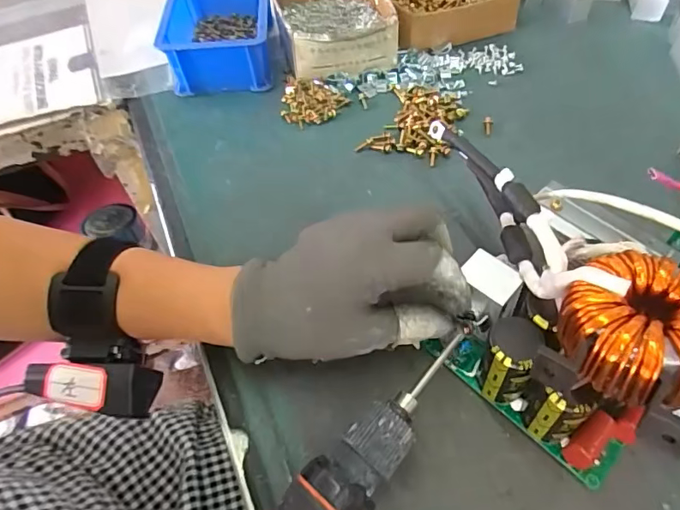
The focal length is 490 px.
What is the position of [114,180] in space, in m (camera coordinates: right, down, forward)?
(-0.231, -0.078, 0.527)

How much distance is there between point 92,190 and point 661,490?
21.06 inches

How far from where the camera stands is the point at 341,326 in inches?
10.60

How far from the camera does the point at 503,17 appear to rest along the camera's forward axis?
48.4 centimetres

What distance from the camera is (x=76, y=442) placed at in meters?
0.47

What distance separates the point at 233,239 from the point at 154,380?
12.2 cm

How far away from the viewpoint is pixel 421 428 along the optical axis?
0.28 meters

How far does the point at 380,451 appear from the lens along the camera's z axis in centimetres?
24.2

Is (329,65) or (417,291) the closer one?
(417,291)

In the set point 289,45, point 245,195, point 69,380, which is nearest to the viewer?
point 69,380

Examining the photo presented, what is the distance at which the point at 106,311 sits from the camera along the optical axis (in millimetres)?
290

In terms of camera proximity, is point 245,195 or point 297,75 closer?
point 245,195

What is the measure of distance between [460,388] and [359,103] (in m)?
0.28

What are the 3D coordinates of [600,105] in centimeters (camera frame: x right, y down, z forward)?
(24.4, -14.0, 43.2)

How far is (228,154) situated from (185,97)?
0.09 metres

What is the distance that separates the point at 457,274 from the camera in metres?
0.26

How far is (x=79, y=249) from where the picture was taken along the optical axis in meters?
0.31

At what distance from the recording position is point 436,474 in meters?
0.27

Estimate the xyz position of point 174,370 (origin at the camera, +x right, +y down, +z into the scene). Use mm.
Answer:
(-320, 225, 1009)

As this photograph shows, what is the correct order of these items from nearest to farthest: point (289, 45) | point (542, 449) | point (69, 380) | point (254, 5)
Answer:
1. point (542, 449)
2. point (69, 380)
3. point (289, 45)
4. point (254, 5)

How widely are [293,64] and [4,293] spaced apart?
11.94 inches

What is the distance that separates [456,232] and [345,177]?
0.11m
